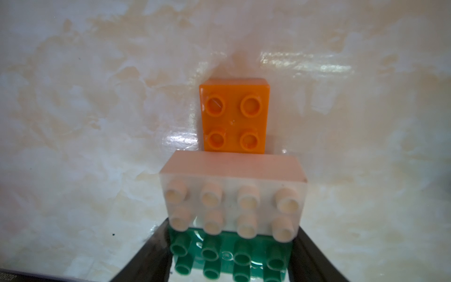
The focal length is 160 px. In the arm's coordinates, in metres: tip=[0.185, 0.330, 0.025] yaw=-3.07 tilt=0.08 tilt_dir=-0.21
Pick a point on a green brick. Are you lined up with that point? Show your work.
Green brick: pixel (260, 256)
Going straight down, the gripper lands at: (226, 227)
Offset right in the picture ≈ 0.018 m
Offset up in the picture ≈ 0.008 m, ignoring height (the point only appears below the landing spot because of the viewpoint)
Picture right, in the arm's axes = (cos(yaw), sin(yaw)) = (cos(-3.07), sin(-3.07)) = (-0.997, -0.072)
Picture up, in the arm's axes = (-sin(yaw), cos(yaw)) = (0.072, -0.997)
Move = offset right × picture right + offset up × picture up = 0.018 × (-0.997, -0.072) + 0.008 × (0.072, -0.997) = (-0.017, -0.009) m
New position = tip + move = (0.185, 0.330) + (-0.017, -0.009) = (0.168, 0.321) m
Length of the move = √((-0.017)² + (-0.009)²) = 0.019 m
Lined up (within 0.02 m)? 0.019 < 0.02, so yes
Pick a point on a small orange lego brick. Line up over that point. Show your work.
Small orange lego brick: pixel (234, 100)
Going straight down, the gripper lands at: (226, 227)
Offset right in the picture ≈ 0.002 m
Offset up in the picture ≈ 0.071 m
Picture right, in the arm's axes = (cos(yaw), sin(yaw)) = (cos(-3.07), sin(-3.07)) = (-0.997, -0.072)
Picture up, in the arm's axes = (-sin(yaw), cos(yaw)) = (0.072, -0.997)
Move = offset right × picture right + offset up × picture up = 0.002 × (-0.997, -0.072) + 0.071 × (0.072, -0.997) = (0.003, -0.071) m
New position = tip + move = (0.185, 0.330) + (0.003, -0.071) = (0.188, 0.259) m
Length of the move = √(0.003² + (-0.071)²) = 0.071 m
Lined up before moving (within 0.02 m)? 0.071 ≥ 0.02, so no
